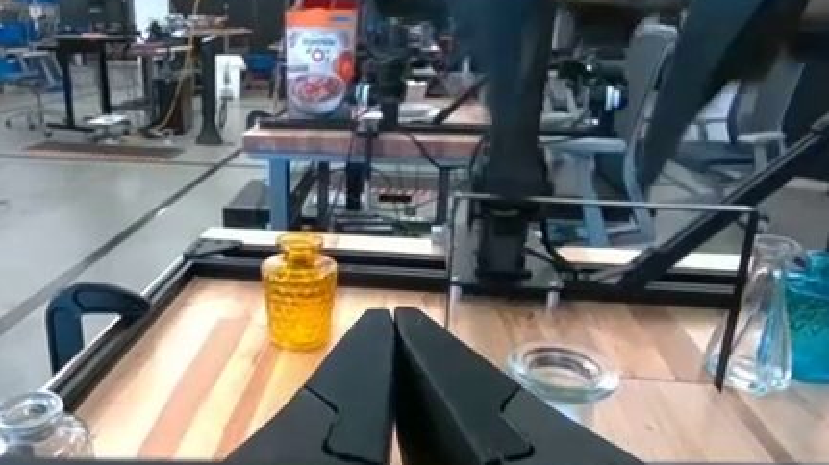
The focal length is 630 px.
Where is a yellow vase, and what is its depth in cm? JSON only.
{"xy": [301, 271], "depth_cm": 58.8}
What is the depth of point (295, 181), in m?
2.22
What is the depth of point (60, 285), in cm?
288.4
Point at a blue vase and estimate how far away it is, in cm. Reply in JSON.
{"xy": [822, 298], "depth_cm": 53.0}
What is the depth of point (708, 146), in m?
3.65
